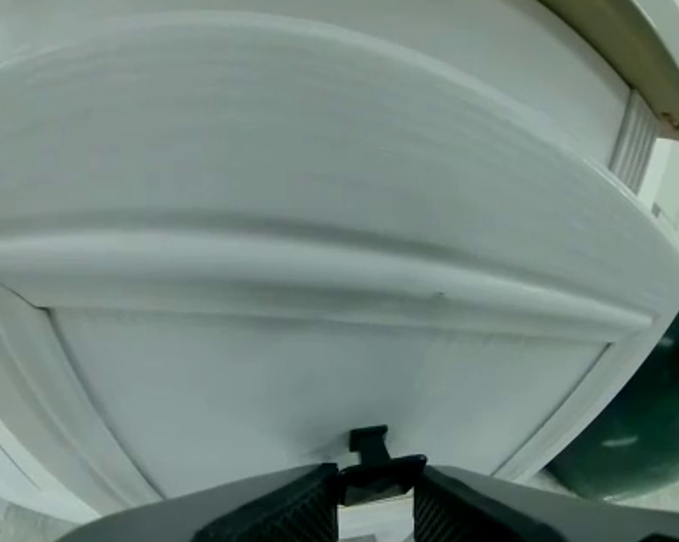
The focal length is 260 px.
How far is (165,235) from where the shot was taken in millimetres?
73

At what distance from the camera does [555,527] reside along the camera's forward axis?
0.029 m

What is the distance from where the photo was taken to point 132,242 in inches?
2.76

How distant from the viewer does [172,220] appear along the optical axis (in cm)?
7.3

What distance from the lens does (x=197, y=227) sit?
7.4cm
